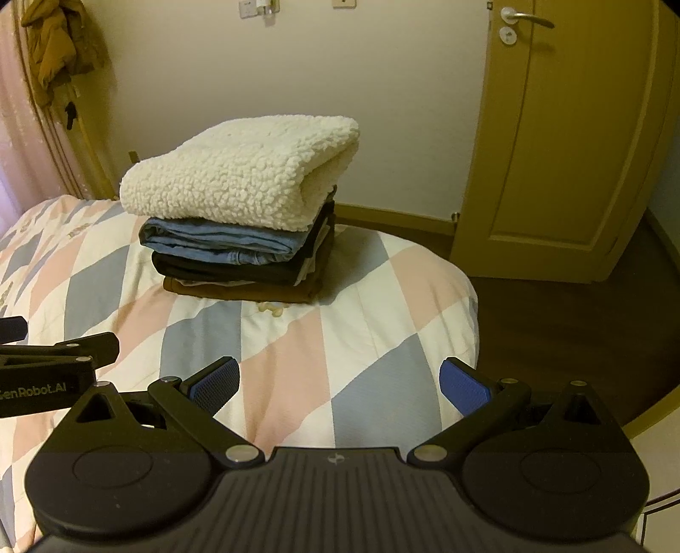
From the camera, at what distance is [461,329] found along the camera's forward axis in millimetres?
402

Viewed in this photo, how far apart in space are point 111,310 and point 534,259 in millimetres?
1379

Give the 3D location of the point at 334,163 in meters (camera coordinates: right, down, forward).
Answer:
(-0.007, -0.155, 0.372)

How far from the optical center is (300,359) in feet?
1.226

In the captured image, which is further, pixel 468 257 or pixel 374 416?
pixel 468 257

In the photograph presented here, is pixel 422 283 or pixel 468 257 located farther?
pixel 468 257

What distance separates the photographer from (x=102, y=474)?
0.040 metres

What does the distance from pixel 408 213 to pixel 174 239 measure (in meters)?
1.224

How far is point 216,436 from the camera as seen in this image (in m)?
0.063

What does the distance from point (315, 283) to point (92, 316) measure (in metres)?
0.392

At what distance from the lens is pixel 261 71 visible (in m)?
1.089

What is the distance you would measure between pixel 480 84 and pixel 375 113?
440mm

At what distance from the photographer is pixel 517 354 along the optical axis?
3.261 feet

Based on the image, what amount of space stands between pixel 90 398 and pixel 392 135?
1338 millimetres

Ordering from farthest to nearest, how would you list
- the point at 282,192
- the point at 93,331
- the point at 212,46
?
the point at 212,46 > the point at 93,331 > the point at 282,192

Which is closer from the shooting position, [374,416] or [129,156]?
[374,416]

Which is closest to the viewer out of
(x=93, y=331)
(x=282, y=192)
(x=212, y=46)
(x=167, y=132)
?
(x=282, y=192)

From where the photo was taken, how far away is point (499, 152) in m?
0.834

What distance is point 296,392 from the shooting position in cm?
34.6

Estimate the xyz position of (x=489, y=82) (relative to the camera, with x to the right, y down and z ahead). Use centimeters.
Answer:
(41.6, -57.2, 67.1)

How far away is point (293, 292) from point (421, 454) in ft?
1.263

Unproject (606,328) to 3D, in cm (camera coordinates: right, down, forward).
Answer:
(117.6, 17.4, 102.1)

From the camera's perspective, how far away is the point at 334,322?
0.400 meters
